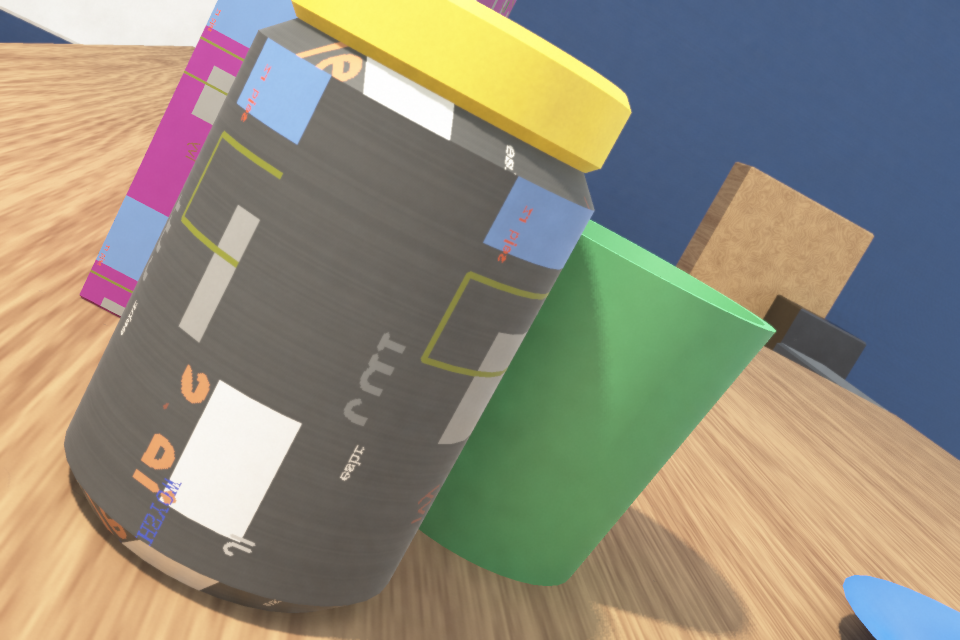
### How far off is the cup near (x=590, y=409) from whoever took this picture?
About 24.2 centimetres.

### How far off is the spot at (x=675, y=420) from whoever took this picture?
About 25.1 centimetres.

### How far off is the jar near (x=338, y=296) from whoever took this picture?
About 17.0 centimetres.

